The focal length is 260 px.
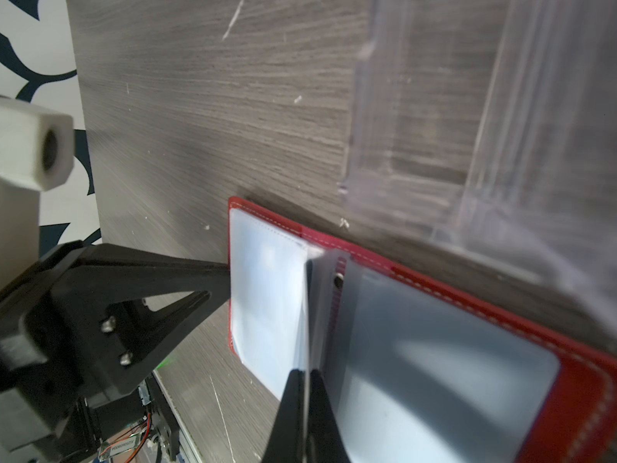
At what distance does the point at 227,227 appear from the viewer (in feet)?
0.540

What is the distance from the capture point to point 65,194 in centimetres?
48.8

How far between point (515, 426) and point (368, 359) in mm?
45

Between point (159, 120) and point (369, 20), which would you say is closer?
point (369, 20)

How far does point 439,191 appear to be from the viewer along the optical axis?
0.256 ft

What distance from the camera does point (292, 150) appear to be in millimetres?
116

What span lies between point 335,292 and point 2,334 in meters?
0.126

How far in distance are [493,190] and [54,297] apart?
16.8 centimetres

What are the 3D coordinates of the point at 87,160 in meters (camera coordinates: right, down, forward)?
(-0.415, -0.125, 0.491)

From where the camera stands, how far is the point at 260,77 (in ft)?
0.402

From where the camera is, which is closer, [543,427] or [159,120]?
[543,427]

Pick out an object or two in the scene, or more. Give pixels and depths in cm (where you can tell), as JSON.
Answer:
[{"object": "card", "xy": [305, 313], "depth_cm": 11.5}, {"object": "clear acrylic box", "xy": [515, 121]}]

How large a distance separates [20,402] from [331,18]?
180mm

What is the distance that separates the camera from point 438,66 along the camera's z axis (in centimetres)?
7.3

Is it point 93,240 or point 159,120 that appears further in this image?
point 93,240

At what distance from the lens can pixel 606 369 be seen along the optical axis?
60 millimetres

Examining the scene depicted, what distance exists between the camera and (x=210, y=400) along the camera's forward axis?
0.789 feet

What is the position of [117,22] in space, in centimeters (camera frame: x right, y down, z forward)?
(-17.5, -18.0, 24.0)
